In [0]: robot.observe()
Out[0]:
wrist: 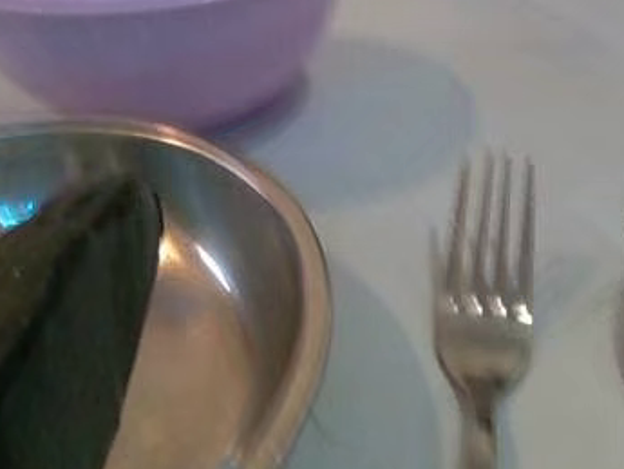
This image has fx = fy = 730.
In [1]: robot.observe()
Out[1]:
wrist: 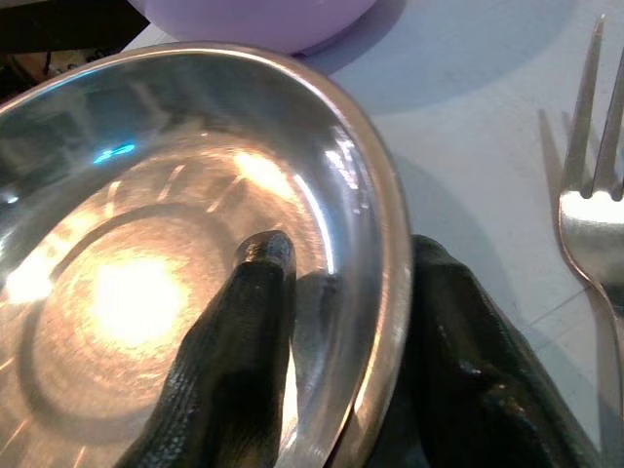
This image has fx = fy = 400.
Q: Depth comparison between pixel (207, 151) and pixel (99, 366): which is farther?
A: pixel (207, 151)
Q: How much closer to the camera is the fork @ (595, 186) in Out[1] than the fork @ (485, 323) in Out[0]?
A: 79 mm
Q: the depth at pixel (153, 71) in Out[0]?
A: 213 mm
